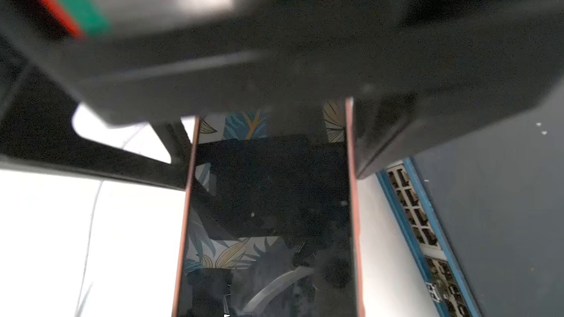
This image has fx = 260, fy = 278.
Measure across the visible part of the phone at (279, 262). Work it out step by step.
Actual size ≈ 7.1 cm
Edge pixels: (177, 268), (359, 259)
Size in pixels = √((359 - 177)² + (268 - 259)²) = 182 px
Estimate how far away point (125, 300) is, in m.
0.18
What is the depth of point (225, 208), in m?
0.10
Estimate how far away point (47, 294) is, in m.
0.17
